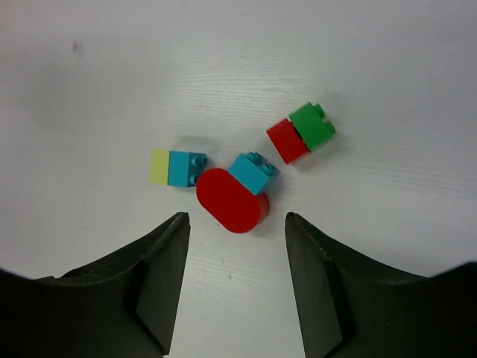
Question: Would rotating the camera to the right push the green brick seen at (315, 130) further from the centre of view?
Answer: No.

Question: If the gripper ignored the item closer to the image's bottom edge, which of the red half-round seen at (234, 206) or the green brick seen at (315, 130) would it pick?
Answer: The green brick.

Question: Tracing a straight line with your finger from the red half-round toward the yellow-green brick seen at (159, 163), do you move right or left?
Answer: Left.

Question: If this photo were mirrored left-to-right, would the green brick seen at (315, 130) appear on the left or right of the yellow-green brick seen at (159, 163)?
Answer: Left.

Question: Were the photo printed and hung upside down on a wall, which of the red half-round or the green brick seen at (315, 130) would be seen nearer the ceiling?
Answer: The red half-round.

